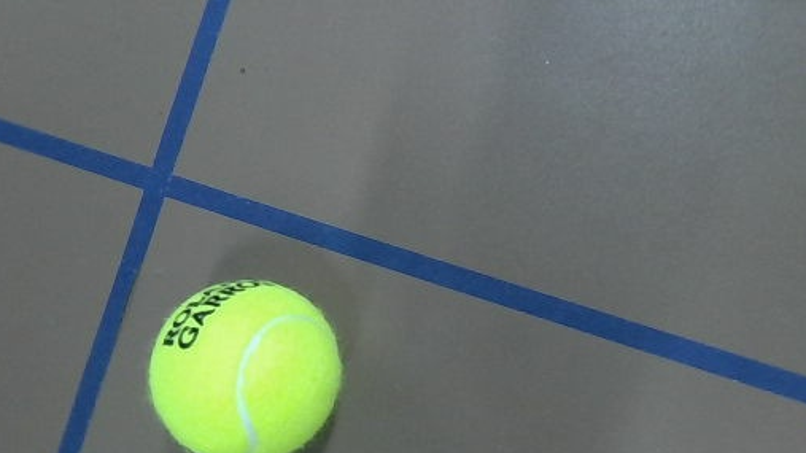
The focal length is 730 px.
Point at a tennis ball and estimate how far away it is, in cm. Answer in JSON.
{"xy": [244, 358], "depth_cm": 25.0}
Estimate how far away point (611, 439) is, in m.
0.298
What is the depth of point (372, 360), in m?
0.310
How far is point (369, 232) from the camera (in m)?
0.312
